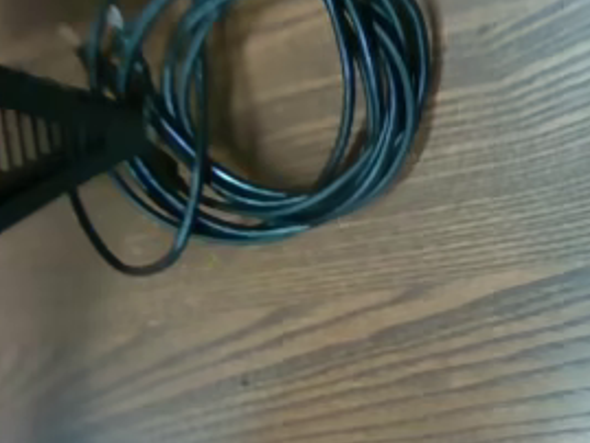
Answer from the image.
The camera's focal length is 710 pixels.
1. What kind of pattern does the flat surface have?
Streaky wood grain
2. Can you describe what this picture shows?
A coil of dark, shiny cable lies on a brown wooden surface, with a black slotted gripper finger reaching in from the left.
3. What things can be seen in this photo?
Coiled dark cable, black gripper finger, wooden surface
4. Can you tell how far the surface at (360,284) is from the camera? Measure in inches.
12.3
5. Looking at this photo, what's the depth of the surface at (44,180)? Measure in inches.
11.0
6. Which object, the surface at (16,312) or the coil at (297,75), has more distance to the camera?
surface at (16,312)
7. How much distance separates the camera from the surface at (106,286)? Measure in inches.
16.5
